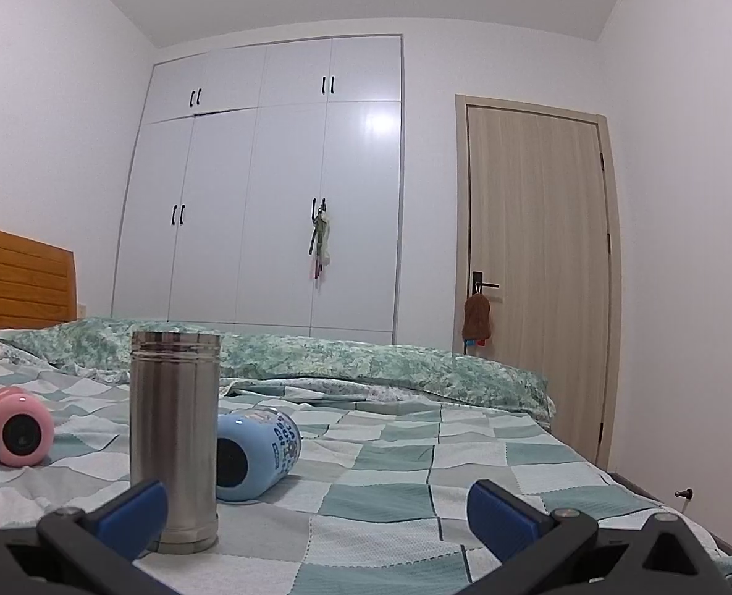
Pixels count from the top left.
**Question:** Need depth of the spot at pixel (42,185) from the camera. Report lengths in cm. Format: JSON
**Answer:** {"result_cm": 191.3}

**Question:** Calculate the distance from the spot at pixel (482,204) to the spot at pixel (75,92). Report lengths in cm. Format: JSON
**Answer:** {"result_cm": 236.5}

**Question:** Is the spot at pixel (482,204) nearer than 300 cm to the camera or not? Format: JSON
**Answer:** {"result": true}

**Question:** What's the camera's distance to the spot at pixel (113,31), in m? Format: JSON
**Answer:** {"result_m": 2.303}

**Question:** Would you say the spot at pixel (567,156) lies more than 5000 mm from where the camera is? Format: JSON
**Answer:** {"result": false}

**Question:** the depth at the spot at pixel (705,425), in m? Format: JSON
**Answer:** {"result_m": 1.376}

